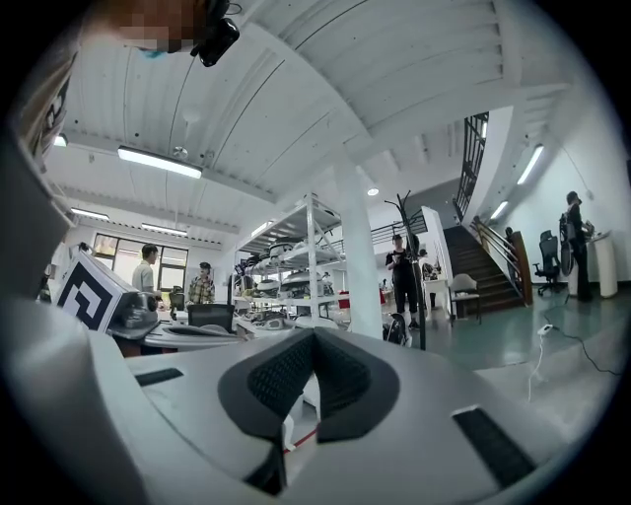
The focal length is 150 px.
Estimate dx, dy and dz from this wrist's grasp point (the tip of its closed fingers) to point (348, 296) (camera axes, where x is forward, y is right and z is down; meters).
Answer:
(1.173, 0.303, 0.350)

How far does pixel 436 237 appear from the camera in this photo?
2.205 metres

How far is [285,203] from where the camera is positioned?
229.0 cm

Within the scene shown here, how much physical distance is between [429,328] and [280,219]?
240.3 cm

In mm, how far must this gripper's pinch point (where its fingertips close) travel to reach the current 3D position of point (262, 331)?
1654

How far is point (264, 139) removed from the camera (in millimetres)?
1400

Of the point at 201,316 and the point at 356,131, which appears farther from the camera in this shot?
the point at 356,131

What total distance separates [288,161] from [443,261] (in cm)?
283.6

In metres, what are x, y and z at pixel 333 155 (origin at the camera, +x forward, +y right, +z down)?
(1.610, 0.222, -1.159)

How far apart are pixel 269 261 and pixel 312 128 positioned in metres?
1.454

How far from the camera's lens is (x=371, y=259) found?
127.4 centimetres

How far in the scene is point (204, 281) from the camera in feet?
6.728

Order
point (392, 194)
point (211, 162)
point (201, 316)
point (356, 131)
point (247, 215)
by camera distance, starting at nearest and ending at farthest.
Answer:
1. point (201, 316)
2. point (356, 131)
3. point (211, 162)
4. point (247, 215)
5. point (392, 194)

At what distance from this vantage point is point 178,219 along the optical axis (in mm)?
2522

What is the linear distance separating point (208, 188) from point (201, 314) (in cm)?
199.3

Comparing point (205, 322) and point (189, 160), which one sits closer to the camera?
point (205, 322)

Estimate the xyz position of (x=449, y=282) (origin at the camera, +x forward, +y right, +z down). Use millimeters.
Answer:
(1834, 2083, 489)

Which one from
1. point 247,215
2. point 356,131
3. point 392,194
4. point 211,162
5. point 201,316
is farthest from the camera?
point 392,194

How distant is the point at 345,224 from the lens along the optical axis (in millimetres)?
1377

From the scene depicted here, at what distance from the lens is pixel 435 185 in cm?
475.7

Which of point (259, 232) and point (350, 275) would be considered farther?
point (259, 232)

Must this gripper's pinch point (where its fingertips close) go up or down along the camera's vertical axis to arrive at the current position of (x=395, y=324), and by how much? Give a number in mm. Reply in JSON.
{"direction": "down", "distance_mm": 643}

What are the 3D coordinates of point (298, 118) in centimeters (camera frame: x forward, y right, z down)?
(120.5, -17.2, -133.8)

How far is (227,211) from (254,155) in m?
1.651

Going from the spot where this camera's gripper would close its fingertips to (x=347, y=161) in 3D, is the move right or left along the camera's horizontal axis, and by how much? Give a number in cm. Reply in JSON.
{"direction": "right", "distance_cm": 36.6}

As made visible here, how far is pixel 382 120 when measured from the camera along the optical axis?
1.206m

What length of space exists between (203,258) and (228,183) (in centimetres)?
344.3
